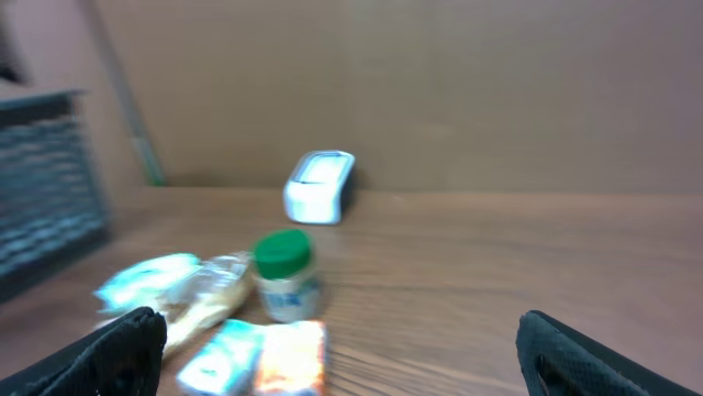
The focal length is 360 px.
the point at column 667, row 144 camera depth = 18.6 in
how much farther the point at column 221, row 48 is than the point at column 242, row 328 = 15.3 in
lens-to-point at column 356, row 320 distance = 14.8 in
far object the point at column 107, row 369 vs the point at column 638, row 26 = the point at column 638, row 26
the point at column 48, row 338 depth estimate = 17.3 in
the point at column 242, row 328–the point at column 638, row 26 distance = 22.8 in
